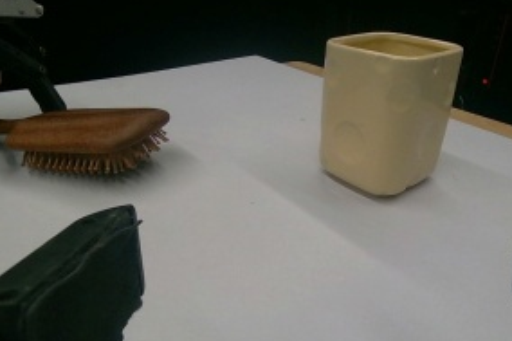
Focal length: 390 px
Q1. What's the cup's width, in centimeters? No need to be exact. Digits only.
A1. 10

